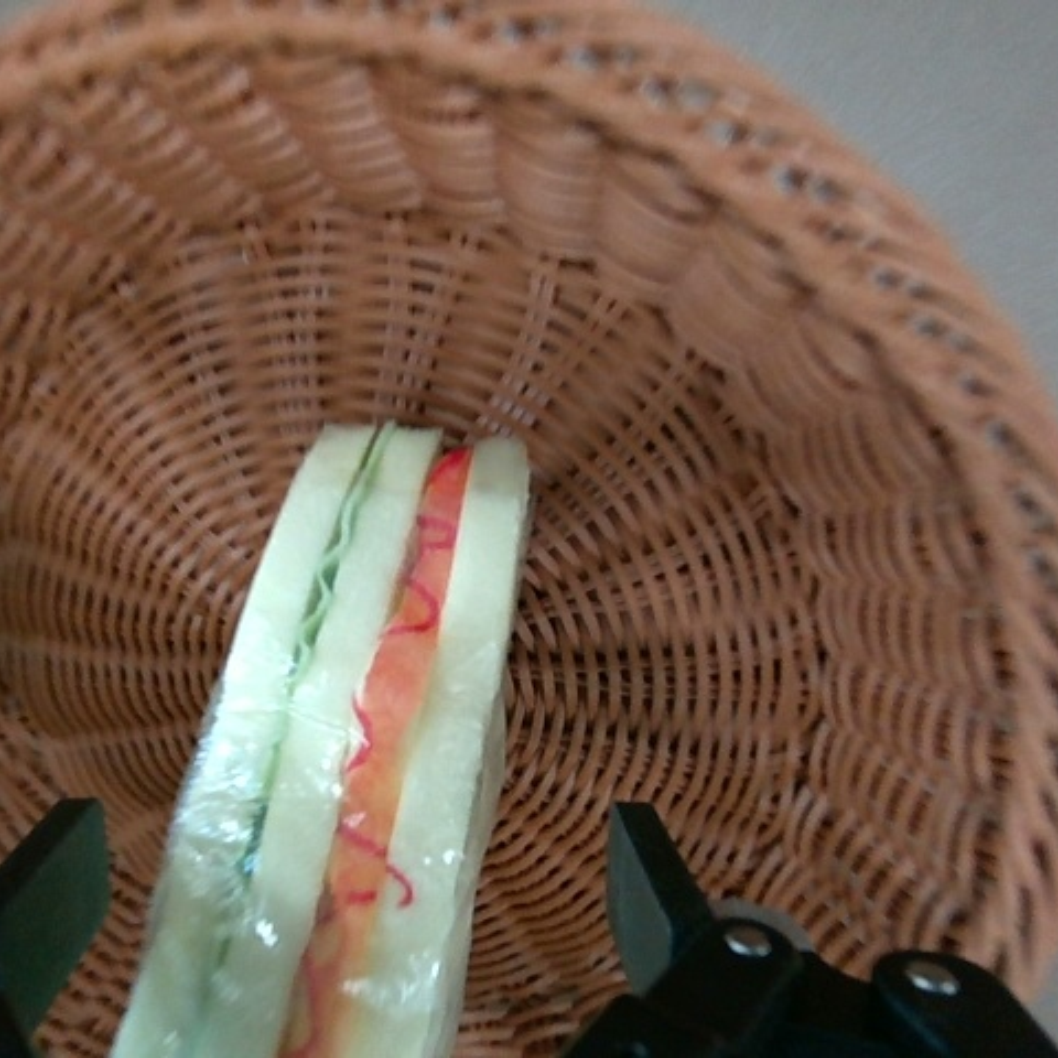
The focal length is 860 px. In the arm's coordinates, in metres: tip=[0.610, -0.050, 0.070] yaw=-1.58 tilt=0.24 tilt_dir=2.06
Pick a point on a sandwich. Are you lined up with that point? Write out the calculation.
Sandwich: pixel (355, 772)
Where the gripper would land: (363, 814)
Error right in the image ≈ 0.003 m
Error up in the image ≈ 0.016 m
Image right, in the arm's axes = (cos(yaw), sin(yaw)) = (cos(-1.58), sin(-1.58)) = (-0.009, -1.000)
Image up, in the arm's axes = (-sin(yaw), cos(yaw)) = (1.000, -0.009)
Move = error right * image right + error up * image up = 0.003 * (-0.009, -1.000) + 0.016 * (1.000, -0.009) = (0.016, -0.003) m
New position = tip + move = (0.610, -0.050) + (0.016, -0.003) = (0.626, -0.053) m
Distance to move = sqrt(0.016^2 + (-0.003)^2) = 0.016 m
Lined up (within 0.02 m)? 0.016 < 0.02, so yes
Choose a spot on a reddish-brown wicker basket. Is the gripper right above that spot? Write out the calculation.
Reddish-brown wicker basket: pixel (776, 552)
Where the gripper would land: (363, 814)
Error right in the image ≈ 0.081 m
Error up in the image ≈ 0.040 m
Image right, in the arm's axes = (cos(yaw), sin(yaw)) = (cos(-1.58), sin(-1.58)) = (-0.009, -1.000)
Image up, in the arm's axes = (-sin(yaw), cos(yaw)) = (1.000, -0.009)
Move = error right * image right + error up * image up = 0.081 * (-0.009, -1.000) + 0.040 * (1.000, -0.009) = (0.039, -0.081) m
New position = tip + move = (0.610, -0.050) + (0.039, -0.081) = (0.649, -0.131) m
Distance to move = sqrt(0.039^2 + (-0.081)^2) = 0.090 m
Lined up (within 0.02 m)? 0.090 >= 0.02, so no
